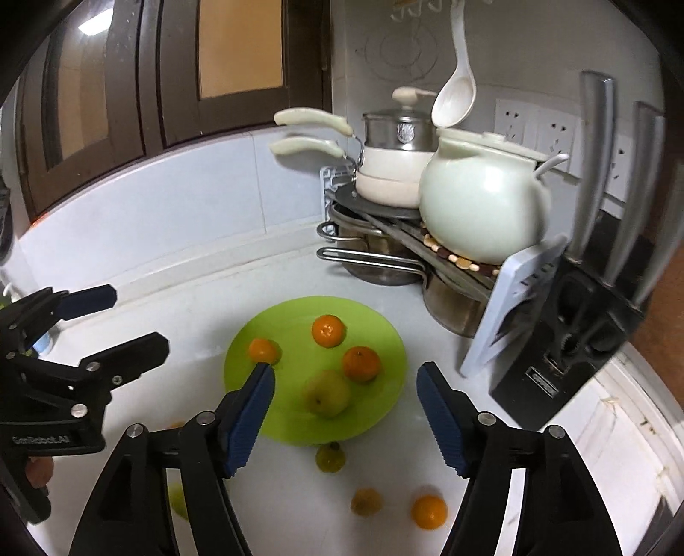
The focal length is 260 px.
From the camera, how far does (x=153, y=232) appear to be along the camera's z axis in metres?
0.396

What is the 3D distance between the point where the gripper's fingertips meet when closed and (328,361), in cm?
19.6

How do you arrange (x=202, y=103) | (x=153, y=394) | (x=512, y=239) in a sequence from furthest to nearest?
1. (x=202, y=103)
2. (x=153, y=394)
3. (x=512, y=239)

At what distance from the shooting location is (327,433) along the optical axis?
0.232m

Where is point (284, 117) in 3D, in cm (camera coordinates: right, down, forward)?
(-9.7, -28.1, 34.5)

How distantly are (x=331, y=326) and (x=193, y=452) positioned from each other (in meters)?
0.265

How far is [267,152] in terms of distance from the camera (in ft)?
1.380

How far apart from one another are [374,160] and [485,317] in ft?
0.887

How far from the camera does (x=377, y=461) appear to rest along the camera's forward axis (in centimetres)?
22.2

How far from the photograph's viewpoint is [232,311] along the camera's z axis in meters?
0.400

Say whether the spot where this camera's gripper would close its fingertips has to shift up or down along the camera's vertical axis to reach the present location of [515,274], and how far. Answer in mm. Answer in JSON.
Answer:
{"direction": "up", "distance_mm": 53}

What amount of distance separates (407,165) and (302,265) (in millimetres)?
271

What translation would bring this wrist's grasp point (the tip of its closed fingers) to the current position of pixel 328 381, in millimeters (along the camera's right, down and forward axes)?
(-17, 48, 114)

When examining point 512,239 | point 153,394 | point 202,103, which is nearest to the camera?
point 512,239

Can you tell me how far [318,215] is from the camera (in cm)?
54.5

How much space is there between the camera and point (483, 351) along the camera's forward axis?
0.811 feet

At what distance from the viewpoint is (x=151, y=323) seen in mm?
374

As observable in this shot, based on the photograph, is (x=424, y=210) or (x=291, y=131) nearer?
(x=424, y=210)

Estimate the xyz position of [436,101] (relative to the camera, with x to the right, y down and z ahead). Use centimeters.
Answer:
(12.9, -27.2, 28.3)

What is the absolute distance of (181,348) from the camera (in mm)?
334

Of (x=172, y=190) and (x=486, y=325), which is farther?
(x=172, y=190)

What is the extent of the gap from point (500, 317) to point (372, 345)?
165 millimetres

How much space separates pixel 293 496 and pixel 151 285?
46.9 cm

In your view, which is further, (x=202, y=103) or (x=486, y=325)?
(x=202, y=103)

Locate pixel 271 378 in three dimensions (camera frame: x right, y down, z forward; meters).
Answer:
(-0.033, 0.038, 0.111)

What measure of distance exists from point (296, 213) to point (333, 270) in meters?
0.151

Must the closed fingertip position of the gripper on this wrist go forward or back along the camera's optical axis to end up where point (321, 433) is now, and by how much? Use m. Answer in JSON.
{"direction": "forward", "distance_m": 0.103}
